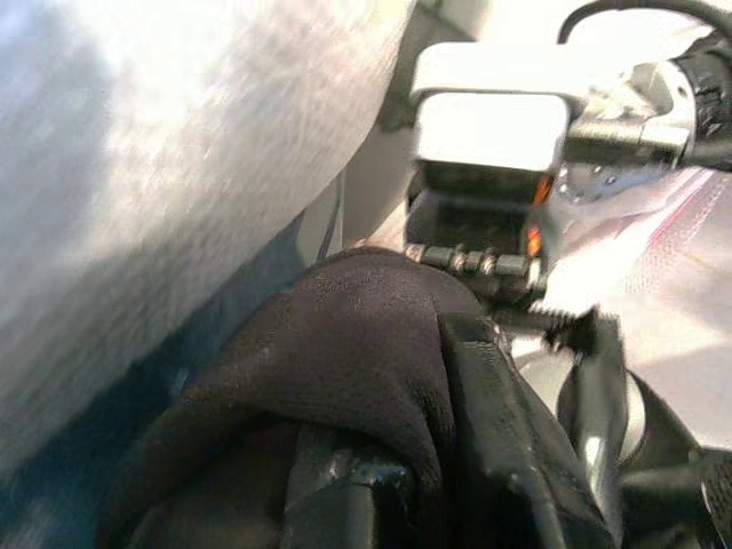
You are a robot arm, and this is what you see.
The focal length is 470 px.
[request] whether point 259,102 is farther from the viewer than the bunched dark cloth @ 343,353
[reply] Yes.
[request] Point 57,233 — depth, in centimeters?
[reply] 11 centimeters.
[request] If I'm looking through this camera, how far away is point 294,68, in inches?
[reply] 6 inches.
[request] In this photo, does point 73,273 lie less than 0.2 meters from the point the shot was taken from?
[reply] Yes.
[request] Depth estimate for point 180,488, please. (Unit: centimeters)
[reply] 8 centimeters.
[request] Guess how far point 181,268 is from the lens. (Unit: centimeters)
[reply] 17 centimeters.
